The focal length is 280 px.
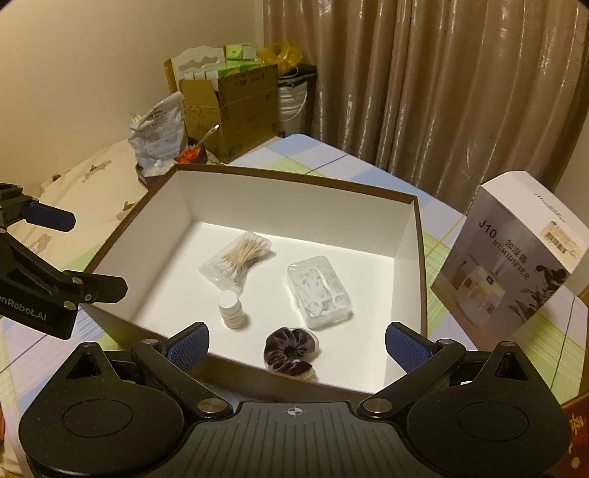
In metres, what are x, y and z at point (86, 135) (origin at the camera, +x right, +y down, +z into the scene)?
(-1.199, -0.627, 1.233)

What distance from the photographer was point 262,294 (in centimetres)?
36.9

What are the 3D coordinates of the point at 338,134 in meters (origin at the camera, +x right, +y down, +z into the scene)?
(0.262, -0.629, 1.601)

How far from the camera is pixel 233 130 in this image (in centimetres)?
118.8

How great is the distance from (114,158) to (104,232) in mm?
660

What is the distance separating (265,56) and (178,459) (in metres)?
1.629

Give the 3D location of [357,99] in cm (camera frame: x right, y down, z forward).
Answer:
(33.4, -75.5, 136.3)

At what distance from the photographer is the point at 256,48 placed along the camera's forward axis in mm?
1257

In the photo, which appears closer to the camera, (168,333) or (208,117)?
(168,333)

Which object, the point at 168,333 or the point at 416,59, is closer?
the point at 168,333

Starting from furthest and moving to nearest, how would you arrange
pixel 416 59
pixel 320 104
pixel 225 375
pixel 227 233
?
pixel 320 104 → pixel 416 59 → pixel 227 233 → pixel 225 375

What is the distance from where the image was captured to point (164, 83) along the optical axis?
4.577ft

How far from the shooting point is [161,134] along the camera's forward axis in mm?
1067

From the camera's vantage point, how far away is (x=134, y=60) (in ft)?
3.843

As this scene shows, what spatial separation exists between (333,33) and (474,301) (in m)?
1.463

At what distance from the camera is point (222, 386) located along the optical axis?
26.2 centimetres

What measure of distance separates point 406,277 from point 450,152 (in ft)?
4.145

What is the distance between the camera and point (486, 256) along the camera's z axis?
257 mm

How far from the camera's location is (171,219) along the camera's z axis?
399 mm

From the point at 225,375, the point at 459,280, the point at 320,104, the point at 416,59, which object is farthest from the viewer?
the point at 320,104

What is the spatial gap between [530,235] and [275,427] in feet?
0.884

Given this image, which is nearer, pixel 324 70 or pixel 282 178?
pixel 282 178

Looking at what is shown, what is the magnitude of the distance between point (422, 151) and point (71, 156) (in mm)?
1966
